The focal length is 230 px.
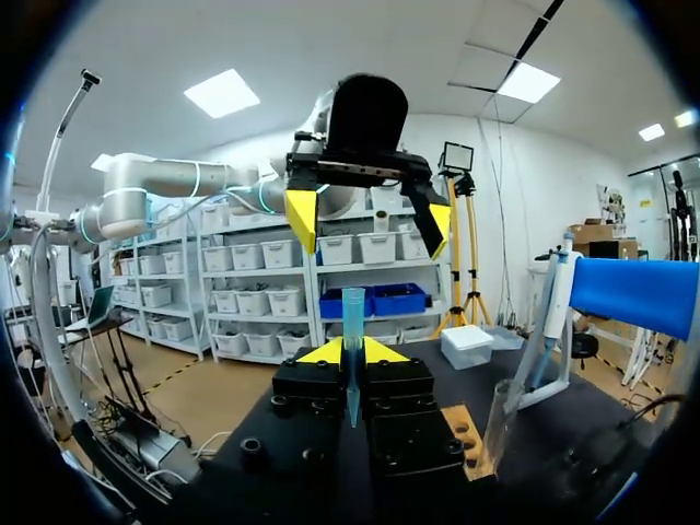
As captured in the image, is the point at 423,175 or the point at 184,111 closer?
the point at 423,175

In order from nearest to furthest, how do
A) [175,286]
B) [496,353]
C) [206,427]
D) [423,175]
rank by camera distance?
[423,175]
[496,353]
[206,427]
[175,286]

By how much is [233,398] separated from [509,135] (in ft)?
13.408

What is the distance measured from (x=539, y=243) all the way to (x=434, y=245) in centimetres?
303.8

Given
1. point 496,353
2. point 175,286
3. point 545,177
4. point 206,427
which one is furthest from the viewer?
point 175,286

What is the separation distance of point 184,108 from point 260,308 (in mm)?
2240

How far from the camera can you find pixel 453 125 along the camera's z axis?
226.0 centimetres

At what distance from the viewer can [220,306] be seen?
2.008 m

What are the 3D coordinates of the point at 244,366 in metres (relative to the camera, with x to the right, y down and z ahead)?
(-1.095, 1.110, 1.915)

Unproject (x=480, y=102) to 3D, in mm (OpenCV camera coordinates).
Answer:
(1423, -1726, 1889)

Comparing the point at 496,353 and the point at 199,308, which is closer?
the point at 496,353

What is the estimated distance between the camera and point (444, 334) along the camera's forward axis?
1.817 ft

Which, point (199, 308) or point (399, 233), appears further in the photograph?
point (199, 308)

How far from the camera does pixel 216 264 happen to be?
1.945m

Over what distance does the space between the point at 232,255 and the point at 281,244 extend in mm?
577

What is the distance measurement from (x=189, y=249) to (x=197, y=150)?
4.804 feet

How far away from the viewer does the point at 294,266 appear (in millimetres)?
1946

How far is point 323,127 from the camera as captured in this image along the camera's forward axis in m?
0.248

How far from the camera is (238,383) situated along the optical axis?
1.605 m

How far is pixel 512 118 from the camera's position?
6.815ft

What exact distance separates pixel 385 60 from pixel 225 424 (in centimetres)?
301.1

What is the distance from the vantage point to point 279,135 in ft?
7.932

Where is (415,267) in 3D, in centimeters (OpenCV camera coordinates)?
(61.9, 12.4, 231.1)
